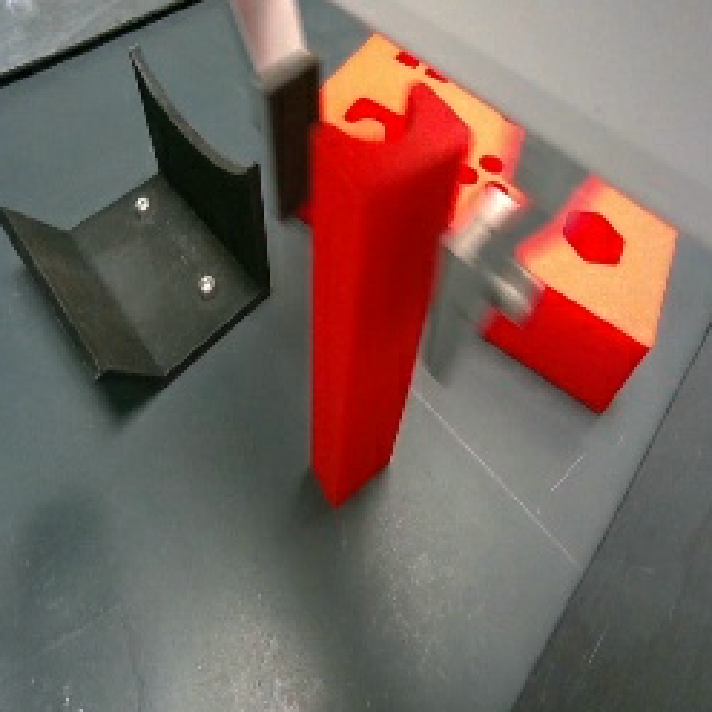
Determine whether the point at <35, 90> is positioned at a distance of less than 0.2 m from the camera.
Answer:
Nope
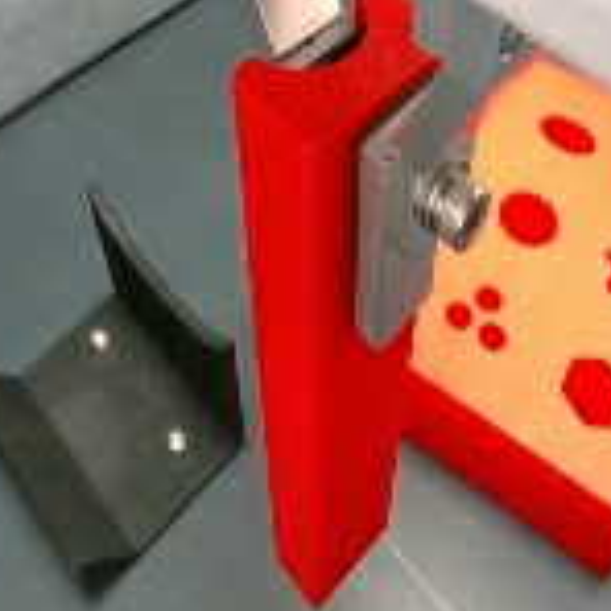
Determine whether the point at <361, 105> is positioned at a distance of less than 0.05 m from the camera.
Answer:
Nope
